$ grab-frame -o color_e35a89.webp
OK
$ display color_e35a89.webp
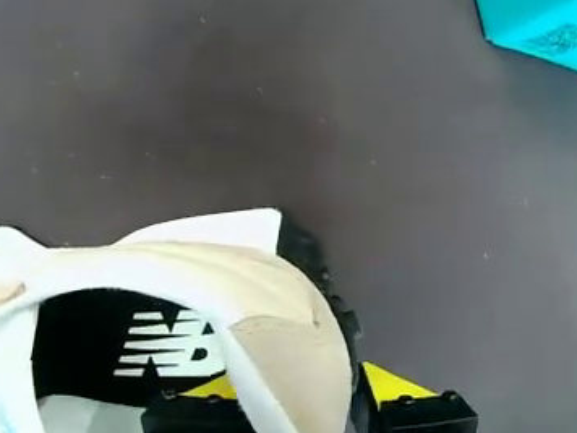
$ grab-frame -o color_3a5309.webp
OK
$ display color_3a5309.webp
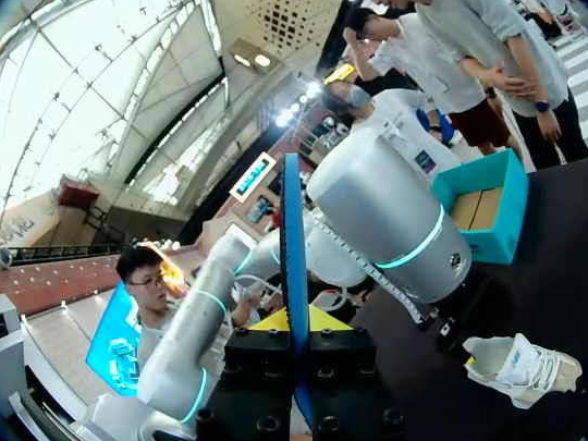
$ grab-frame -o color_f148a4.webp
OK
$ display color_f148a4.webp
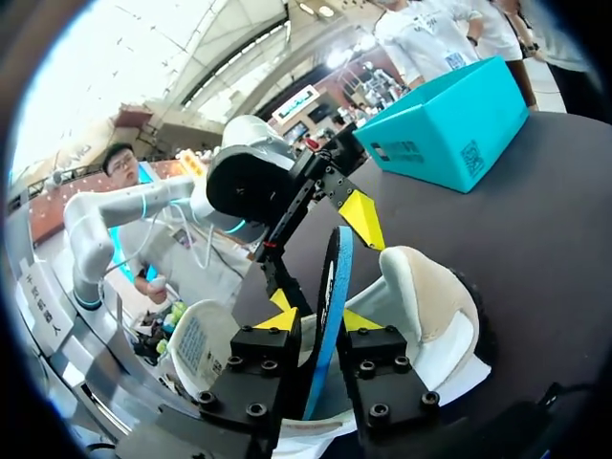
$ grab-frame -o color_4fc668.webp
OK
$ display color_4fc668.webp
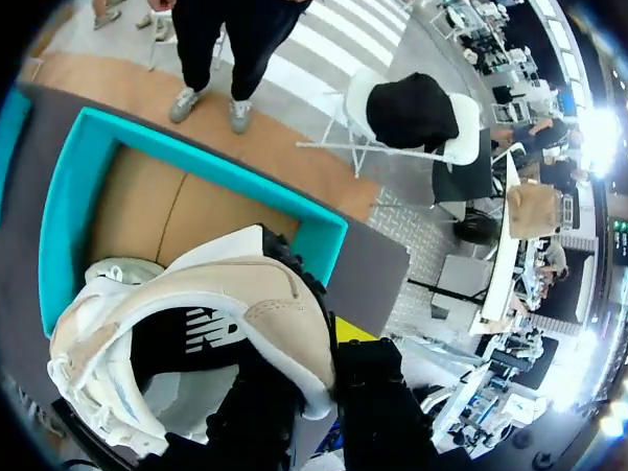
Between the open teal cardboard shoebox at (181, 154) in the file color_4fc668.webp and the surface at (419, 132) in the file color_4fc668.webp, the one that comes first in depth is the open teal cardboard shoebox at (181, 154) in the file color_4fc668.webp.
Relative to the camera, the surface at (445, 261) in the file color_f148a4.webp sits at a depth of 8 inches.
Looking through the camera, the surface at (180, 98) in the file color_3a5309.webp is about 197 inches away.
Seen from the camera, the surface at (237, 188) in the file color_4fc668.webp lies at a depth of 12 inches.
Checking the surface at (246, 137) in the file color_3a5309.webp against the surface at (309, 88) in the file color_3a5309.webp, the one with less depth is the surface at (309, 88) in the file color_3a5309.webp.
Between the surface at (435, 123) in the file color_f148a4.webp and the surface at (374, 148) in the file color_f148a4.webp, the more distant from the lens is the surface at (374, 148) in the file color_f148a4.webp.
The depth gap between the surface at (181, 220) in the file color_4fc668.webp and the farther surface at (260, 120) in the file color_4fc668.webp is 31 inches.
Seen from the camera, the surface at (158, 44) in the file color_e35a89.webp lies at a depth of 6 inches.
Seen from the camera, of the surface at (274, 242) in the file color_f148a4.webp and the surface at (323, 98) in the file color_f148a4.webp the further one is the surface at (323, 98) in the file color_f148a4.webp.
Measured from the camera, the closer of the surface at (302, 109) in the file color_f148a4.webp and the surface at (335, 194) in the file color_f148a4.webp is the surface at (335, 194) in the file color_f148a4.webp.
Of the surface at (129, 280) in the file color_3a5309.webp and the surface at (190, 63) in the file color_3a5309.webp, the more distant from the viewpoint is the surface at (190, 63) in the file color_3a5309.webp.
